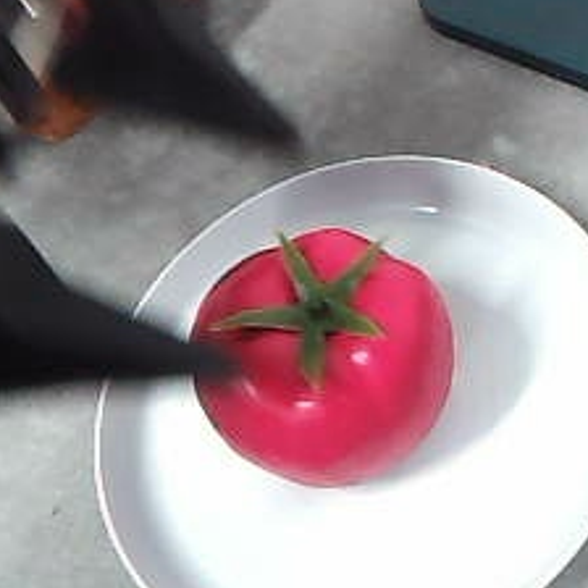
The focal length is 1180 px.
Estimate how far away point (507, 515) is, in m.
0.364
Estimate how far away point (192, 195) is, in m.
0.471
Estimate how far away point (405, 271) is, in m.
0.353
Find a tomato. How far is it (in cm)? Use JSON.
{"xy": [326, 355], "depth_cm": 33.4}
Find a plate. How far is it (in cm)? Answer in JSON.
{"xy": [497, 476], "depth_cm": 37.2}
